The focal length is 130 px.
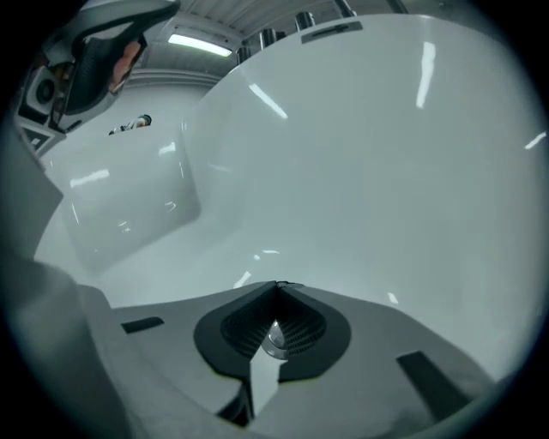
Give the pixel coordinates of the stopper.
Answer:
(274, 339)

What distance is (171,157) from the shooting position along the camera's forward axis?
1.369 feet

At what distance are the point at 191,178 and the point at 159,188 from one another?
0.460ft

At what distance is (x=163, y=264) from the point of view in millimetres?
423

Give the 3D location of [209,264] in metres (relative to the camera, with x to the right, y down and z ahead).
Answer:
(-0.247, 0.176, 0.443)

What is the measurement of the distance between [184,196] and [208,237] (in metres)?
0.193

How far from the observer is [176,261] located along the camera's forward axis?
1.415 ft

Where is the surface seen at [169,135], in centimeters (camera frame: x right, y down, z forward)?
(-45.5, -35.3, 40.7)

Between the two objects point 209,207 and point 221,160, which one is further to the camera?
point 209,207

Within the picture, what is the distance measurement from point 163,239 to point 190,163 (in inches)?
12.33

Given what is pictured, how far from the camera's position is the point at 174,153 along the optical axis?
1.365 feet

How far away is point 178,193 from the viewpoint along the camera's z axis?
43.9 centimetres

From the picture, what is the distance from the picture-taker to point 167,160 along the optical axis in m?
0.417

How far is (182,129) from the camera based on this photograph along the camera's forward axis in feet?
1.278

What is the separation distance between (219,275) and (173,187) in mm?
391

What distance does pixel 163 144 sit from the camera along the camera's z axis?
410 mm

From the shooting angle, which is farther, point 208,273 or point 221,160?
point 208,273
